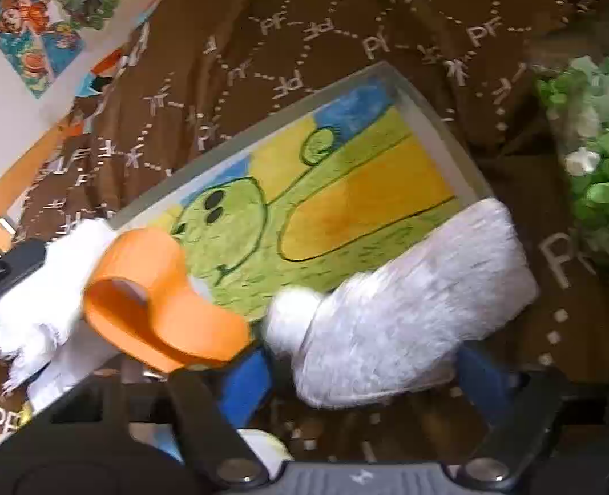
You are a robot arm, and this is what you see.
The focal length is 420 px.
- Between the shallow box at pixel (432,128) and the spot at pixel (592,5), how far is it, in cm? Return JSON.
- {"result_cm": 20.8}
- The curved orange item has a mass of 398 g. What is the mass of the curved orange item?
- The curved orange item has a mass of 398 g.
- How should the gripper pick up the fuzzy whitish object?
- Gently, closing around its middle.
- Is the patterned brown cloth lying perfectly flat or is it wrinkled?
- The brown cloth is somewhat wrinkled, with visible folds.
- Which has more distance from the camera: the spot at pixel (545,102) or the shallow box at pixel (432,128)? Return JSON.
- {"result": "shallow box at pixel (432,128)"}
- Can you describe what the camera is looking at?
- The camera looks down at a brown cloth printed with pale letters and dotted lines, with a colourful drawing in a grey frame or tray lying on it. A fuzzy whitish object and a curved orange item are in front of the drawing, and there is green and white leafy material at the right. Dark gripper parts show along the bottom edge.
